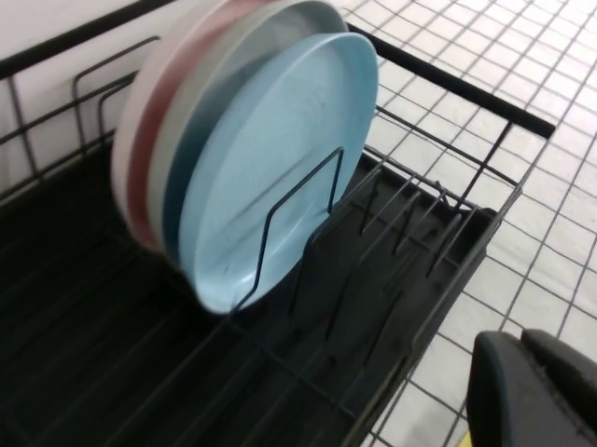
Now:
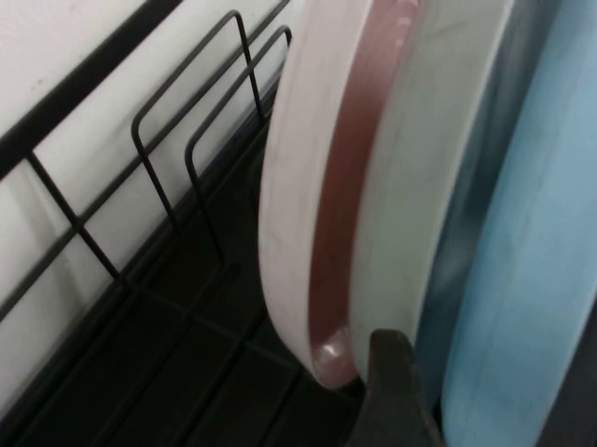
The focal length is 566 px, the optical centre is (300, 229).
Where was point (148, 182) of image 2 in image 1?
[74, 121]
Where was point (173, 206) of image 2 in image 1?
[86, 142]
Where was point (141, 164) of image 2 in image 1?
[73, 107]
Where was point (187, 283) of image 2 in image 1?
[81, 193]
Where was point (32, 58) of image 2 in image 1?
[29, 26]
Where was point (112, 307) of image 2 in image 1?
[27, 192]
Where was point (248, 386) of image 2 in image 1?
[101, 262]
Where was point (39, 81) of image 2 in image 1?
[29, 39]
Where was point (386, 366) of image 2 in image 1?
on the gripper
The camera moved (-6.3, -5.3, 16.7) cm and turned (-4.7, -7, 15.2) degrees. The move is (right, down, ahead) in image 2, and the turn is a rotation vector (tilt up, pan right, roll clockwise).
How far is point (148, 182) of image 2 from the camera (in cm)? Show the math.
Match in image 1: (74, 121)
Lens distortion: small
Without the rotation = (74, 121) rotated by (4.7, 7, -15.2) degrees = (122, 131)
Parallax in y = 131 − 182 = -51 px
Pixels from centre = 131 − 229 = -98 px
Depth = (focal length × move down − pixels from centre × move ahead) ÷ parallax = (566 × (-5.3) − (-98) × 16.7) ÷ (-51) = (-2999.8 − (-1636.6)) ÷ (-51) = -1363.2 ÷ (-51) = 26.7 cm
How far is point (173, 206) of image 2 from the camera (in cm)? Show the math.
Match in image 1: (86, 142)
Lens distortion: small
Without the rotation = (86, 142) rotated by (4.7, 7, -15.2) degrees = (139, 148)
Parallax in y = 148 − 206 = -58 px
Pixels from centre = 148 − 229 = -81 px
Depth = (focal length × move down − pixels from centre × move ahead) ÷ parallax = (566 × (-5.3) − (-81) × 16.7) ÷ (-58) = (-2999.8 − (-1352.7)) ÷ (-58) = -1647.1 ÷ (-58) = 28.4 cm
